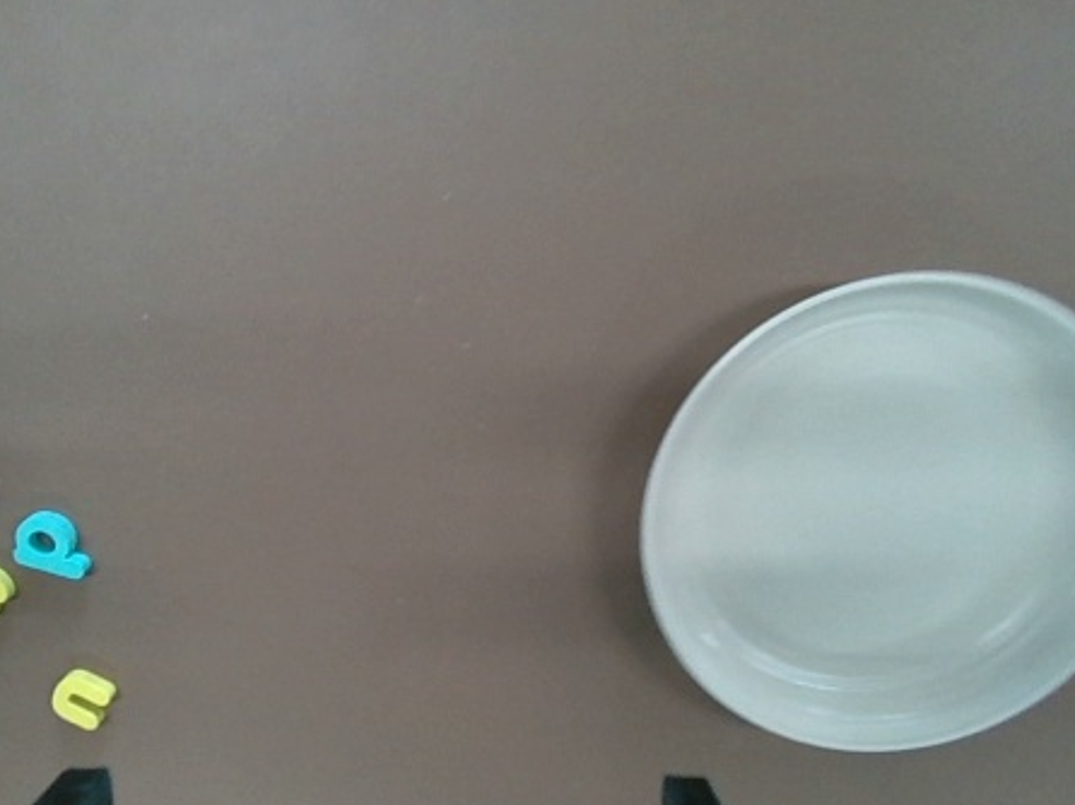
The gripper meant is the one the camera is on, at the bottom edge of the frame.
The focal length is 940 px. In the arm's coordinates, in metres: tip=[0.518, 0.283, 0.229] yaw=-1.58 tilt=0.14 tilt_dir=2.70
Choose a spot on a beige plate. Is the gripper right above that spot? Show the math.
Beige plate: at (905, 507)
Going straight down, the gripper lands at: (457, 464)
Gap right in the image ≈ 0.185 m
Gap up in the image ≈ -0.017 m
Image right, in the arm's axes = (cos(yaw), sin(yaw)) = (cos(-1.58), sin(-1.58)) = (-0.009, -1.000)
Image up, in the arm's axes = (-sin(yaw), cos(yaw)) = (1.000, -0.009)
Move = gap right · image right + gap up · image up = 0.185 · (-0.009, -1.000) + (-0.017) · (1.000, -0.009) = (-0.019, -0.185) m
Goal = tip + move = (0.518, 0.283) + (-0.019, -0.185) = (0.499, 0.098) m
Distance to move = √((-0.019)² + (-0.185)²) = 0.186 m
Lined up (within 0.02 m)? 0.186 ≥ 0.02, so no
